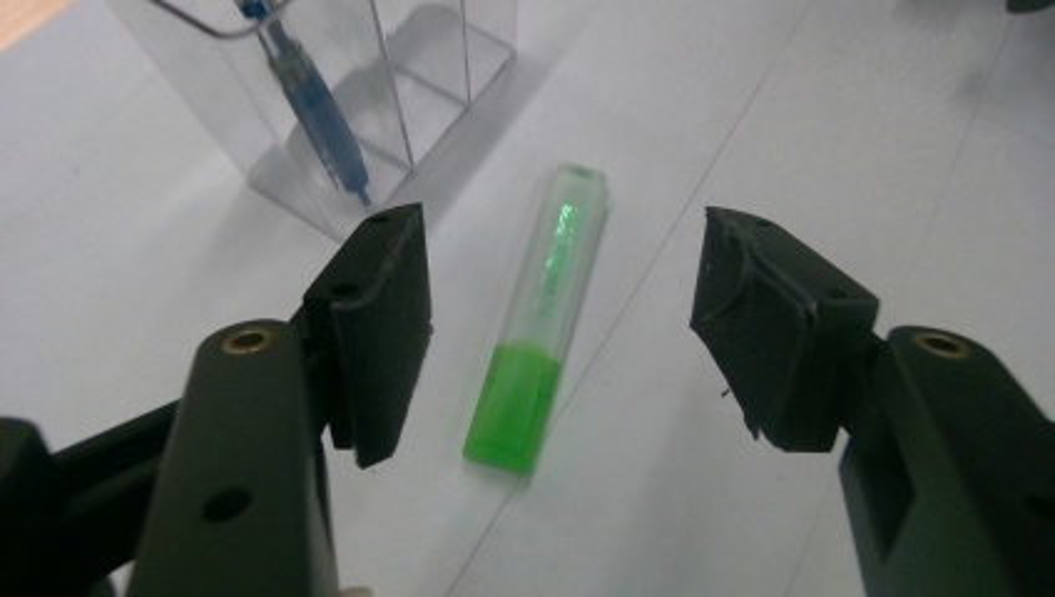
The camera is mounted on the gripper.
<question>If a bug swapped left and right in a detector, which object would it wrongly call the left one, the green highlighter @ [503, 441] or the blue pen @ [304, 90]?</question>
<answer>The green highlighter</answer>
<question>Compared with the green highlighter @ [503, 441], which side edge of the frame is the blue pen @ [304, 90] closer to, left or right?</question>
<answer>Left</answer>
